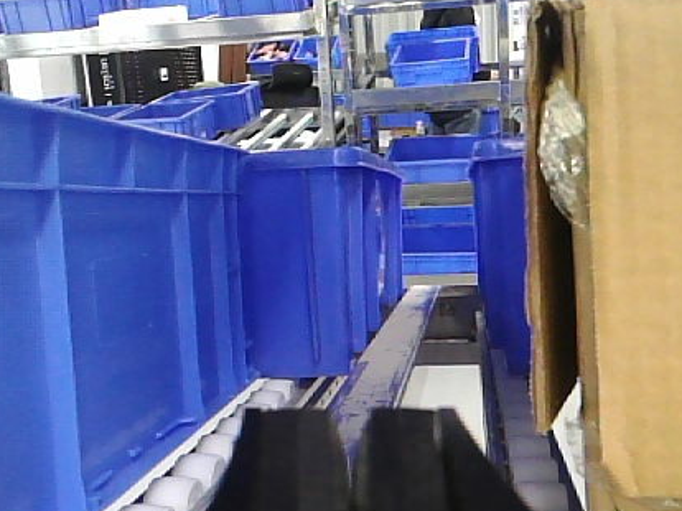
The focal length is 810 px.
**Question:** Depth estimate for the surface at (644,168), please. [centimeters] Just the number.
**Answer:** 25.4

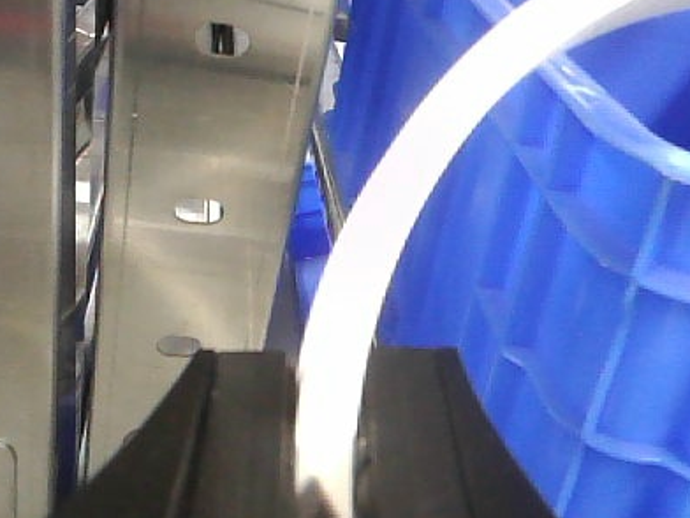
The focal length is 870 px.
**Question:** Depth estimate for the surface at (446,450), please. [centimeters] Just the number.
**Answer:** 9.2

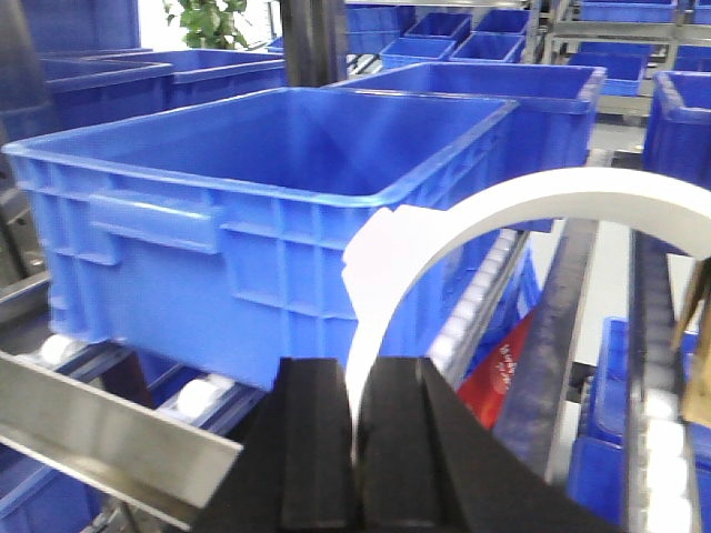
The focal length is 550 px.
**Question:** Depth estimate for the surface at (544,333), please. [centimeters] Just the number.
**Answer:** 44.4

